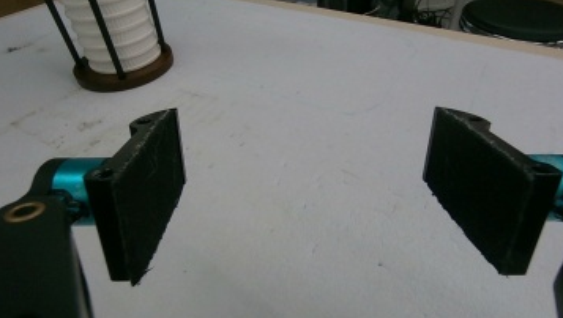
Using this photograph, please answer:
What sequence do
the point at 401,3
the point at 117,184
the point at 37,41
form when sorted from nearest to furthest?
1. the point at 117,184
2. the point at 37,41
3. the point at 401,3

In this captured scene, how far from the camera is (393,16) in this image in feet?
5.569

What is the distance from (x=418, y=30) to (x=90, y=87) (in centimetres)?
38.2

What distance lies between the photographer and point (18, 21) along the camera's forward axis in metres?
0.520

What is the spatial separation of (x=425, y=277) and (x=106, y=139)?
10.32 inches

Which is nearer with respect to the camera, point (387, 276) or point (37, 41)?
point (387, 276)

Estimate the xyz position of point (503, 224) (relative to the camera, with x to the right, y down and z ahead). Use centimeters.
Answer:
(5.1, 1.5, 7.9)

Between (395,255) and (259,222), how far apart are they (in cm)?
8.3

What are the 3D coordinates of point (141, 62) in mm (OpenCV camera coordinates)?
(-149, -103, 357)

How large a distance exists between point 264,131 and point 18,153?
0.207 m

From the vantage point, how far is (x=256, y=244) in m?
0.208

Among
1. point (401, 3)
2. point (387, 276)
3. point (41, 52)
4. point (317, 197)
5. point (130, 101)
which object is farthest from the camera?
point (401, 3)

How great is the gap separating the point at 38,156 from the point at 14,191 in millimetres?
38

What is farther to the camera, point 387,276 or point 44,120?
point 44,120

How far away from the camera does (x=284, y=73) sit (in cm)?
35.8

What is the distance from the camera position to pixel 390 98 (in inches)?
12.38

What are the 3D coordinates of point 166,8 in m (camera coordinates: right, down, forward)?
(-0.182, -0.238, 0.529)

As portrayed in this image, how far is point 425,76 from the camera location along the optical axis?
1.117ft

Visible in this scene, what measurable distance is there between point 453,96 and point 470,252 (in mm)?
167

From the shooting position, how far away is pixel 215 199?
0.235 meters

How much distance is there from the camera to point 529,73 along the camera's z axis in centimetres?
33.6

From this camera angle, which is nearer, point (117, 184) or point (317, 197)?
point (117, 184)

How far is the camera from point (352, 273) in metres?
0.192
